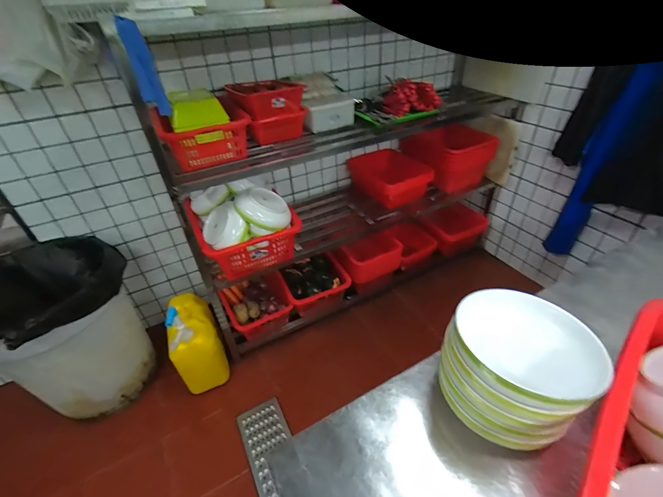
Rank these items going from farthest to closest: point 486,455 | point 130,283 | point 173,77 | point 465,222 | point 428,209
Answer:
point 465,222
point 428,209
point 130,283
point 173,77
point 486,455

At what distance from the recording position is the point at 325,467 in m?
0.623

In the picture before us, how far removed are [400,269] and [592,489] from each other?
65.97 inches

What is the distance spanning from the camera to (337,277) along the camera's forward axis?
1.809 metres

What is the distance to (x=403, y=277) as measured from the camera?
6.785ft

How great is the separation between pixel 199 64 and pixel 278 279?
1.026 metres

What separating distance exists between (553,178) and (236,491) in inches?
84.13

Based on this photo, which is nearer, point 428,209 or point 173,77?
point 173,77

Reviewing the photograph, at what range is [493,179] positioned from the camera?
196.1 centimetres

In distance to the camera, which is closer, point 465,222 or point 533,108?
point 533,108

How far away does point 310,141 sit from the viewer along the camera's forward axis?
141.8cm

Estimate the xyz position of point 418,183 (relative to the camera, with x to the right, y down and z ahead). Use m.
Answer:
(0.487, -0.363, 1.813)

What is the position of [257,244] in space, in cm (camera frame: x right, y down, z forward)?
(-30.1, -1.6, 131.3)

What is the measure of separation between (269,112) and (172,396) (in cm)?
133.9

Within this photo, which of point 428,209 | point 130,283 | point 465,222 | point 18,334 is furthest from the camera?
point 465,222

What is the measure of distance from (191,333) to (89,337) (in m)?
0.350

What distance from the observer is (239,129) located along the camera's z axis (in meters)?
1.164

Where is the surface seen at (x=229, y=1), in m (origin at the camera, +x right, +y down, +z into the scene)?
(-0.312, -0.758, 0.988)

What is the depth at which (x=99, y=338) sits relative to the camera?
124.1cm

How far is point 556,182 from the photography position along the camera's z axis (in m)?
1.747

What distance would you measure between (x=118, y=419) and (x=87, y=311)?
1.967ft

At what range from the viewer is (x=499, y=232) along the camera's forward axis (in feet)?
7.100

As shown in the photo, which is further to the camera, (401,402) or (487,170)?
(487,170)
